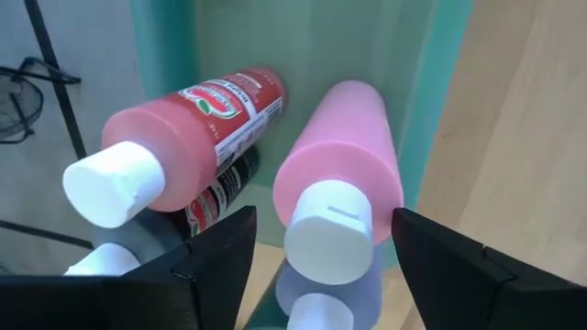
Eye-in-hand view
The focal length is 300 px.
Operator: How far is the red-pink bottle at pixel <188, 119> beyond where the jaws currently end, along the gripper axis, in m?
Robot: 0.030
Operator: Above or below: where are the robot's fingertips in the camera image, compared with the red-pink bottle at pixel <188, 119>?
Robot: below
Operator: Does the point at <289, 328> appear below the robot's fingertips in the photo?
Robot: yes
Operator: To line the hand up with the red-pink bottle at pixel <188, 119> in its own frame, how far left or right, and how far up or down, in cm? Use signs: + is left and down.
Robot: [5.7, -3.1]
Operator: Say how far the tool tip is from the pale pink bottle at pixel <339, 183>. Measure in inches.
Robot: 0.6
